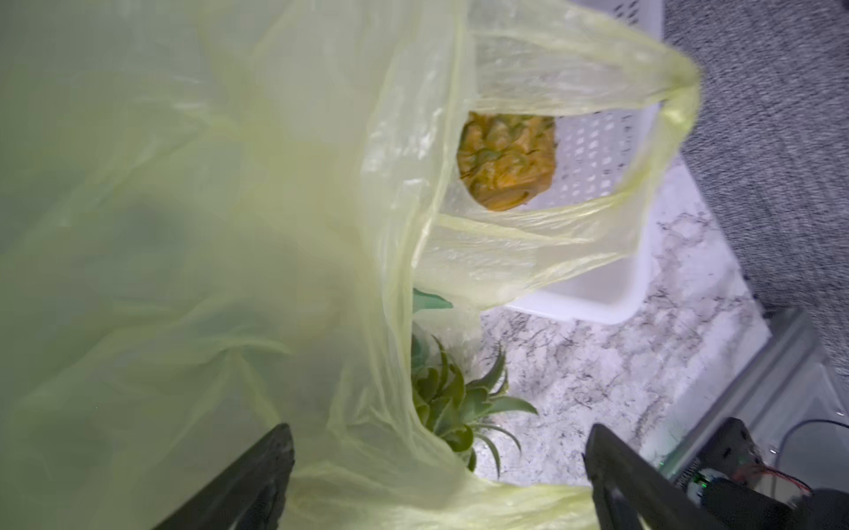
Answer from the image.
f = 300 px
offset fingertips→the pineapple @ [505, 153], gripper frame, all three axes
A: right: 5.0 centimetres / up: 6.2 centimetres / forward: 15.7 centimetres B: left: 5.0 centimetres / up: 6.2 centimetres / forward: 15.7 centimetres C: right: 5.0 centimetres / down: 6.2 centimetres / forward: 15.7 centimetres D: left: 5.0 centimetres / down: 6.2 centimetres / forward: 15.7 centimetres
A
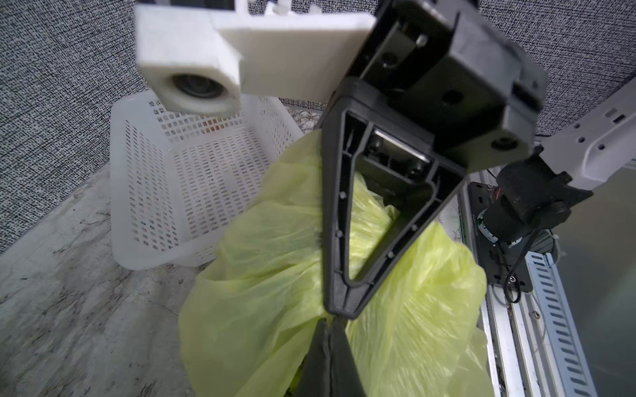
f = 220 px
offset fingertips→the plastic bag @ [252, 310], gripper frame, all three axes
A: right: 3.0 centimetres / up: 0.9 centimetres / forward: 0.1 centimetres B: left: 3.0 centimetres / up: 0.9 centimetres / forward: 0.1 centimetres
B
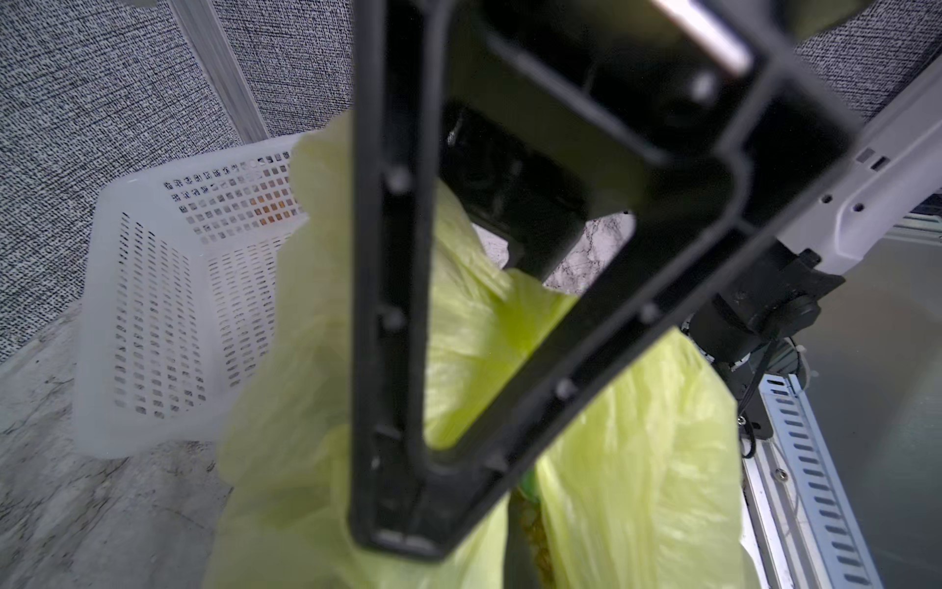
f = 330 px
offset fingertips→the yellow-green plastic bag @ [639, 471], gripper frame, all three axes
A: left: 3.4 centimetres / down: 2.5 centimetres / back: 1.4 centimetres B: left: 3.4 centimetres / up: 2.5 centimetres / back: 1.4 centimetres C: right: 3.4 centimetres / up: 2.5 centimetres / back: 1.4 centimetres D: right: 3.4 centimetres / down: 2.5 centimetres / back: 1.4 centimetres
C
